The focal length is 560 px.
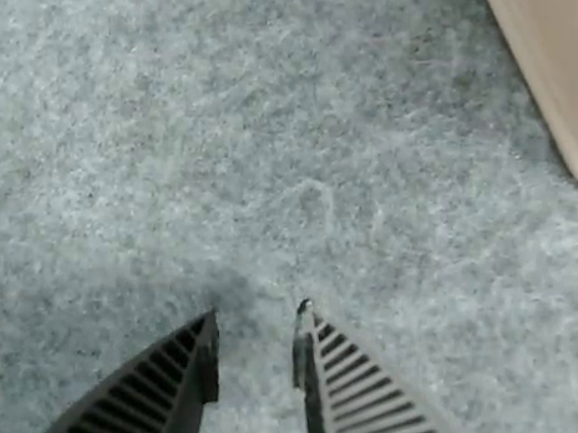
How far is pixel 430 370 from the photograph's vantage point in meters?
0.14

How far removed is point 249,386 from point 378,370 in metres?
0.05

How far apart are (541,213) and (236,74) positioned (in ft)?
0.29

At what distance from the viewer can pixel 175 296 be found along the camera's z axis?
0.15 m

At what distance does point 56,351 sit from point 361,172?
97mm

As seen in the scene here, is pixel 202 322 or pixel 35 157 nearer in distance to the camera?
pixel 202 322

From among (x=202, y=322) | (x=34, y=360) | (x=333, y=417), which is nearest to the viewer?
(x=333, y=417)

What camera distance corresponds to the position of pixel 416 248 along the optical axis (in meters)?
0.15

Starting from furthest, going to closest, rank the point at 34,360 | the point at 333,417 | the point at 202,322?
the point at 34,360, the point at 202,322, the point at 333,417

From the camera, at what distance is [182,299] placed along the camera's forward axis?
0.491 feet

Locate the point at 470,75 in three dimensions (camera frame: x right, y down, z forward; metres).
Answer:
(0.048, -0.037, 0.156)

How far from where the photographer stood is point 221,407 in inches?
5.65

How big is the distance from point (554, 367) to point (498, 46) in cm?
8.4

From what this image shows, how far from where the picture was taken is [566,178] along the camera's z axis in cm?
15.0

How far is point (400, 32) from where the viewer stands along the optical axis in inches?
6.29

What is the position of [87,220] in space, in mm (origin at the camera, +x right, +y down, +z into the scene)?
(-57, 1, 156)

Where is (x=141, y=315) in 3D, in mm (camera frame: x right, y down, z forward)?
(-40, 27, 150)

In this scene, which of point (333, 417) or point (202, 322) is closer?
point (333, 417)

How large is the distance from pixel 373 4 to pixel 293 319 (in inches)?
3.53

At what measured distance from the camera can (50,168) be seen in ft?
0.52

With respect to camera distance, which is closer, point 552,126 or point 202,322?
point 202,322

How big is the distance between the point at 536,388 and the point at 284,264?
0.224 ft

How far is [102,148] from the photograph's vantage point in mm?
159
